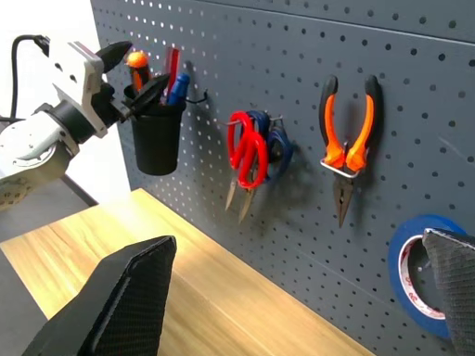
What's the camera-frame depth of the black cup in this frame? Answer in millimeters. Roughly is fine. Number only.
489
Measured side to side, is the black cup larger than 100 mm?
no
